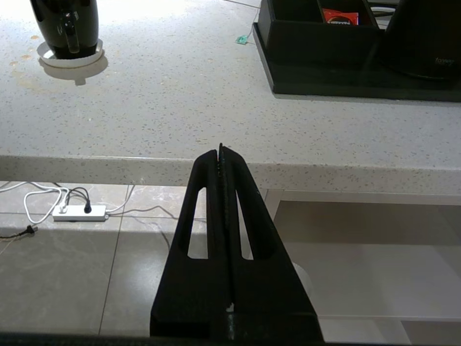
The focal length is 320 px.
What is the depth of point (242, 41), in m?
0.52
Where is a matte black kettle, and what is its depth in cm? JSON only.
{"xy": [437, 31], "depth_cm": 44.4}
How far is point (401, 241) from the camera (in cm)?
71.0
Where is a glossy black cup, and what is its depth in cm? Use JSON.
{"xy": [67, 13], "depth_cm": 41.7}
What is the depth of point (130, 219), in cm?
129.8
